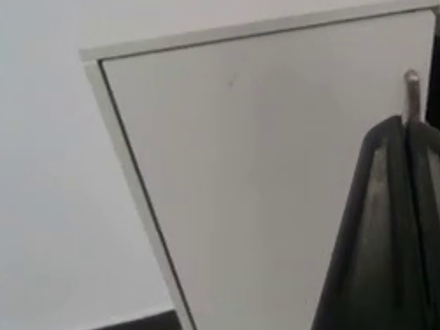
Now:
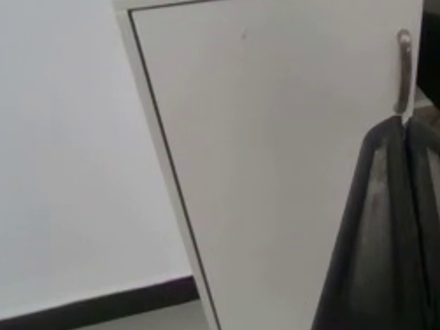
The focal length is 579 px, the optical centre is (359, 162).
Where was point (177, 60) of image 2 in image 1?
[157, 110]
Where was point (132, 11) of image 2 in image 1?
[102, 61]
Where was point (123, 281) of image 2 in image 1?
[113, 315]
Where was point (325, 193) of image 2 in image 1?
[325, 241]
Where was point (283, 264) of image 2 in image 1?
[280, 313]
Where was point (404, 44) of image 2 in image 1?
[411, 83]
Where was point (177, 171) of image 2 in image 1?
[161, 226]
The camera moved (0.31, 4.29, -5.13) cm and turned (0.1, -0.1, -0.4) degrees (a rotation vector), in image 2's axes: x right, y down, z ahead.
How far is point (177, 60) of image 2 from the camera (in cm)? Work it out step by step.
Same point in image 1: (157, 110)
Lens distortion: small
With the camera's turn undone = (157, 110) rotated by (-0.1, 0.1, 0.4) degrees = (159, 110)
Shift in y = 110 - 60 = 50 px
Pixels from centre = 110 - 162 = -52 px
Depth = (focal length × move down - pixels from centre × move ahead) / shift = (579 × 4.29 - (-52) × (-5.13)) / 50 = (2483.91 - 266.76) / 50 = 2217.15 / 50 = 44.3 cm
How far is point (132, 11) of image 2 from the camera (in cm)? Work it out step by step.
Same point in image 1: (102, 61)
Lens distortion: small
With the camera's turn undone = (102, 61) rotated by (-0.1, 0.1, 0.4) degrees = (104, 60)
Shift in y = 60 - 11 = 49 px
Pixels from centre = 60 - 162 = -102 px
Depth = (focal length × move down - pixels from centre × move ahead) / shift = (579 × 4.29 - (-102) × (-5.13)) / 49 = (2483.91 - 523.26) / 49 = 1960.65 / 49 = 40.0 cm
